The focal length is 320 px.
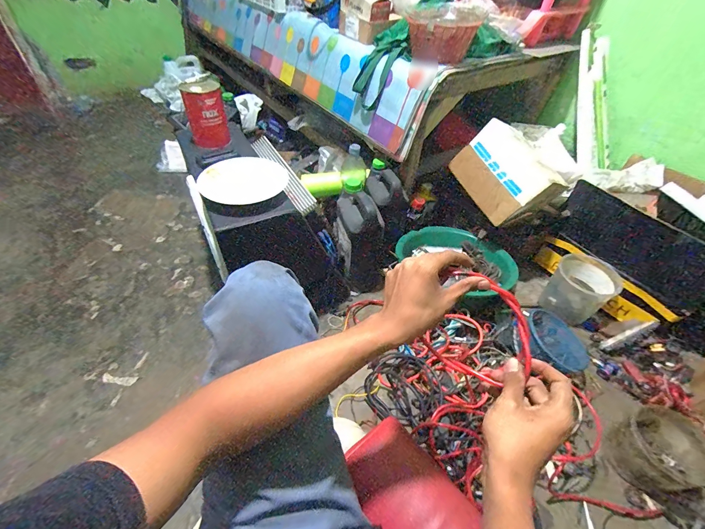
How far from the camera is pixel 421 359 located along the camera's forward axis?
84.8 cm

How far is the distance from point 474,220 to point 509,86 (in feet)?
1.410

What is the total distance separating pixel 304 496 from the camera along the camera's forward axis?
1.330 feet

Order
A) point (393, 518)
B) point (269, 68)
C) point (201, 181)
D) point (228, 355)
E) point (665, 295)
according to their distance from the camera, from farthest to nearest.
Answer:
1. point (269, 68)
2. point (665, 295)
3. point (201, 181)
4. point (393, 518)
5. point (228, 355)

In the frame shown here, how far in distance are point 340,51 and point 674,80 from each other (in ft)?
3.263

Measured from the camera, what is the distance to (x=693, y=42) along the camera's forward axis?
89.7cm

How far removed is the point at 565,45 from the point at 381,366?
1171mm

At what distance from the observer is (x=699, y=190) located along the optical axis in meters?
0.962

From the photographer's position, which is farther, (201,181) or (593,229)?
(593,229)

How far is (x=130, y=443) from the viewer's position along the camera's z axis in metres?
0.294

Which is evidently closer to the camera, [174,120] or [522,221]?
[522,221]

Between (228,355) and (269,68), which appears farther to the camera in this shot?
(269,68)

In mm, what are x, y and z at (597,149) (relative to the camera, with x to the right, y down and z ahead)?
(803, -375, 1057)

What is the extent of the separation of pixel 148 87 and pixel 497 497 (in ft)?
8.007

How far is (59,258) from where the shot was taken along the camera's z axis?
1.088 m

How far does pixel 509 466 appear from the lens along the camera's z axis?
1.028 ft

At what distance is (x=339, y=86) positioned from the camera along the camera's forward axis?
1036mm

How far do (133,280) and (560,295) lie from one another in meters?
1.328

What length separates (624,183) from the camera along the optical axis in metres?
1.007

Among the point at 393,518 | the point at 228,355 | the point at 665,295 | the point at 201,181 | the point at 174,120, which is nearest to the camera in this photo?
the point at 228,355

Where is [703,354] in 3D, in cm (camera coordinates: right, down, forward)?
(92.0, 23.6, 84.7)

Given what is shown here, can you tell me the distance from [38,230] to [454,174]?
141.8 centimetres

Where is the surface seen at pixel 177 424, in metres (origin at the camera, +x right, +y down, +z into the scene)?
(-0.169, 0.155, 0.313)
